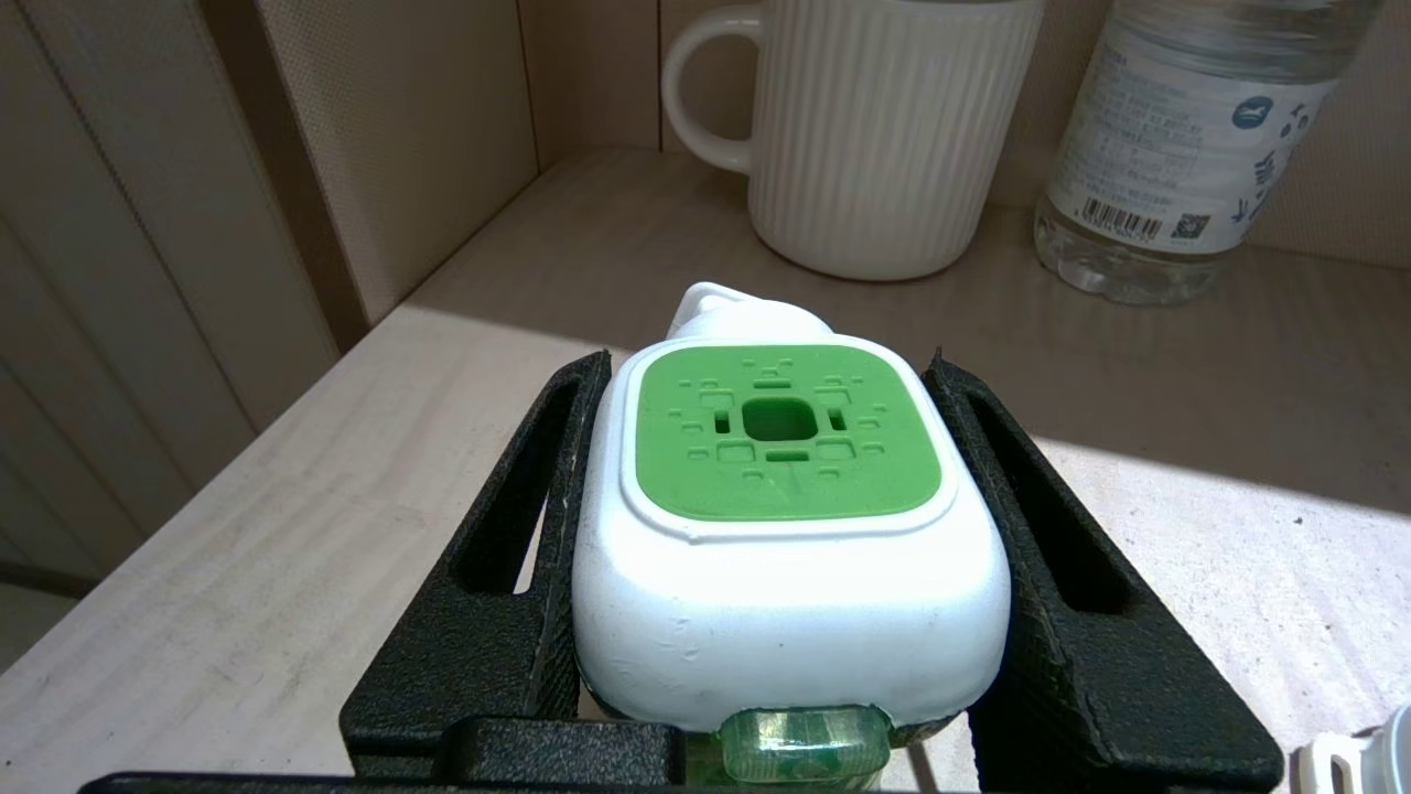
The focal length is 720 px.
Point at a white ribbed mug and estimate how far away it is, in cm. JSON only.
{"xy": [889, 81], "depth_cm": 21.1}
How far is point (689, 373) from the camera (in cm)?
9.1
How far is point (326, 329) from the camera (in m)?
0.236
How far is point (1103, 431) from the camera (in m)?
0.209
